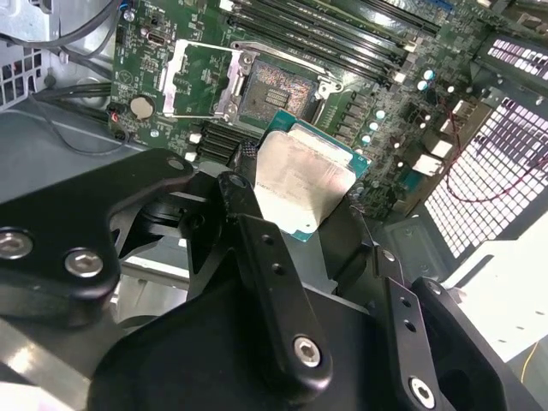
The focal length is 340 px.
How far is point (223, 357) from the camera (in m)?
0.062
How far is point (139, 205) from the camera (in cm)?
8.6
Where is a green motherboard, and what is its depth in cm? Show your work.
Location: (370, 70)
Endpoints: (113, 109), (446, 109)
Apparent size = 446 - 113 = 333 px
Physical size ≈ 29.9 cm
Distance from the camera = focal length · physical size / apparent size = 340 · 29.9 / 333 = 30.5 cm
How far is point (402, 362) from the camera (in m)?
0.070
